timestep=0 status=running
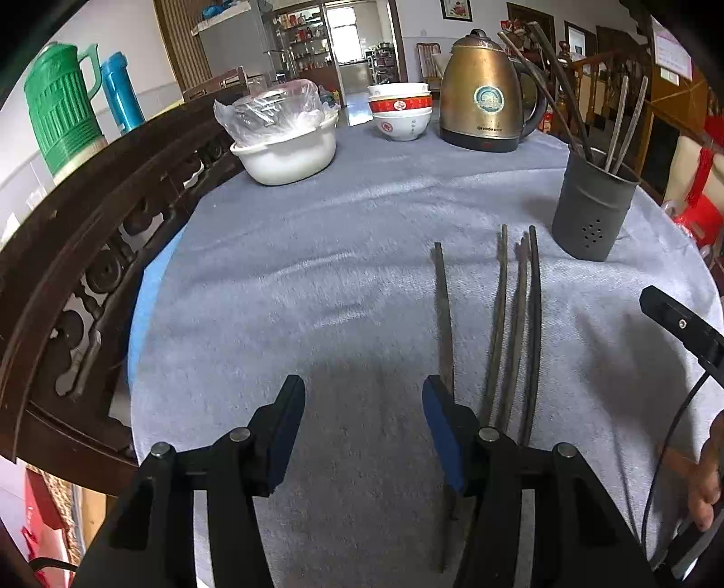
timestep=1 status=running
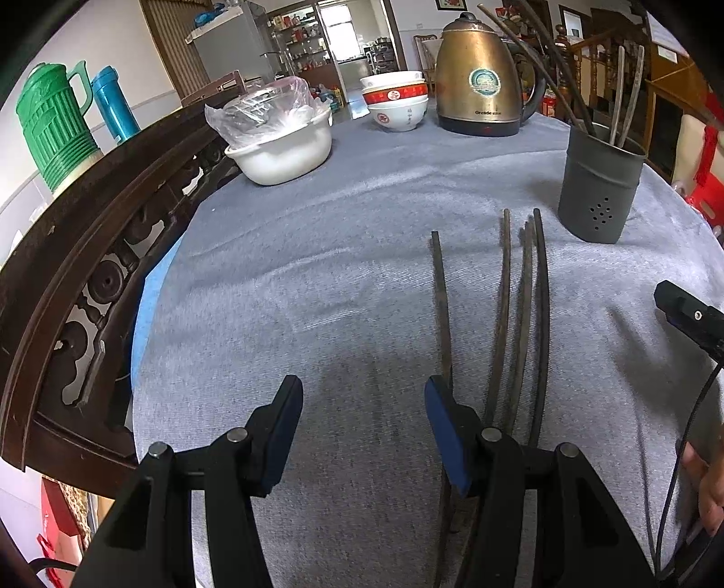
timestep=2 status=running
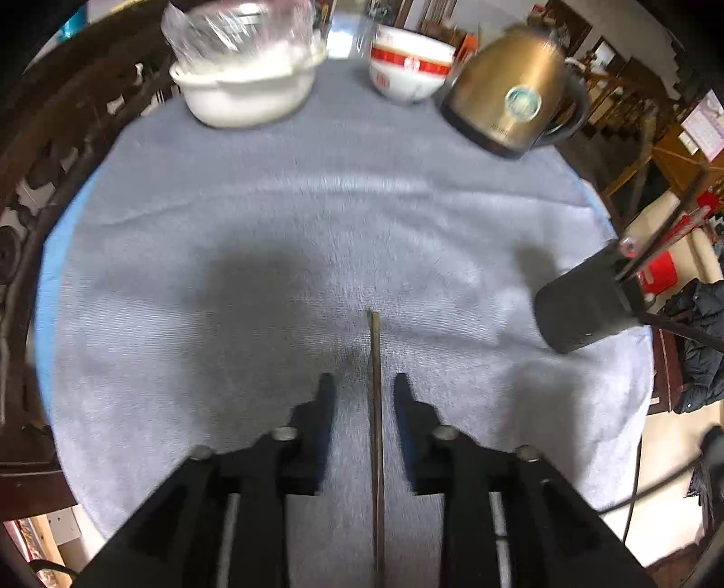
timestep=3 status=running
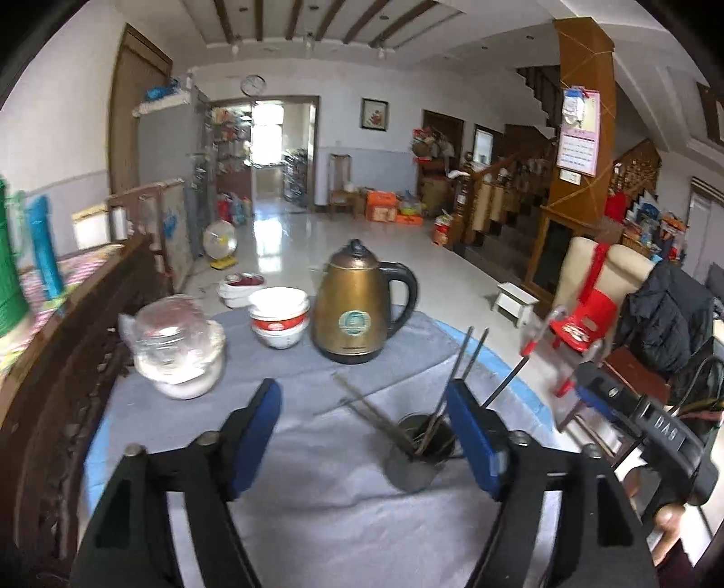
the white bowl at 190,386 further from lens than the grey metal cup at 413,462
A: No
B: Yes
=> B
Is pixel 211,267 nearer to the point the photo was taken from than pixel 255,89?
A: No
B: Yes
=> B
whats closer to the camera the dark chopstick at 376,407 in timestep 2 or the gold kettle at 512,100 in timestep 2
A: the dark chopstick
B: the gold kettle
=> A
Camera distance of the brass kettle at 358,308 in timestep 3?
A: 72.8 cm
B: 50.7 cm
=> B
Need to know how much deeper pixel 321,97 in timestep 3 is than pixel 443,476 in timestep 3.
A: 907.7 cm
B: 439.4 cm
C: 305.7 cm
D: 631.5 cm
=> C
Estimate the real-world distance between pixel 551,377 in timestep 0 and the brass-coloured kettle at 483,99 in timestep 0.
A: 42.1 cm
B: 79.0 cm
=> A
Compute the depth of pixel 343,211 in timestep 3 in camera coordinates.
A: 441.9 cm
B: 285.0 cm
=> A
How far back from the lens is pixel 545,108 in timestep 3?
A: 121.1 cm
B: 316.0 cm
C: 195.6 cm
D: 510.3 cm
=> B
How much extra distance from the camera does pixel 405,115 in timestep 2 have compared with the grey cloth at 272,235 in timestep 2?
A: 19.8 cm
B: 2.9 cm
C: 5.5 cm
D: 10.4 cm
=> D
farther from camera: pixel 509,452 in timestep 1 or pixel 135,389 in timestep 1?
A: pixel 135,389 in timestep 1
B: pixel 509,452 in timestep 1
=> A
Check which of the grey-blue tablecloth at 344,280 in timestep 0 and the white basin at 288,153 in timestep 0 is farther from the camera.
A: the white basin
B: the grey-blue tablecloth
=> A
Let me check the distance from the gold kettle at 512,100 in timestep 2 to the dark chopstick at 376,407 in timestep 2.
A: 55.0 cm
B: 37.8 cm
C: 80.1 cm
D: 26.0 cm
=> B
